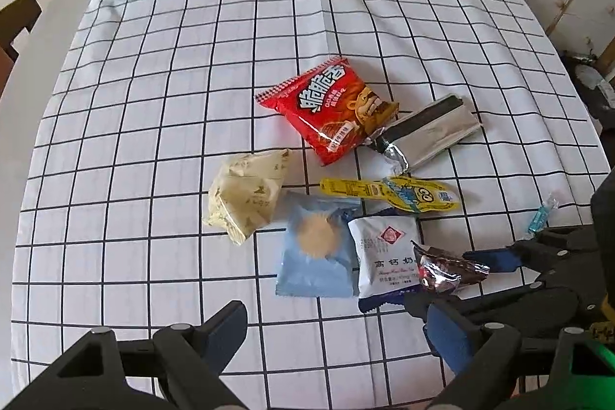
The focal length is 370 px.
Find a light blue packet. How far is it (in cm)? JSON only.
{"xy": [315, 250], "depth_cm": 28.5}
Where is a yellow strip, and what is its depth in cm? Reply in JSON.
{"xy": [390, 192], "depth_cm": 30.2}
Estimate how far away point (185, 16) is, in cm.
38.1
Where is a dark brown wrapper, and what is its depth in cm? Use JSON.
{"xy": [445, 272], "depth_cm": 26.3}
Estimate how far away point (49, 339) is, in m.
0.244
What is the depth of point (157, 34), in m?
0.368
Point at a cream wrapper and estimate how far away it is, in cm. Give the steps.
Location: (246, 197)
Opposite edges: (229, 237), (259, 152)
Span in pixels = √((259 - 229)² + (237 - 152)²) = 90 px
Real span ≈ 6.5 cm
Depth = focal length × real span / span in pixels = 370 × 6.5 / 90 = 26.7 cm
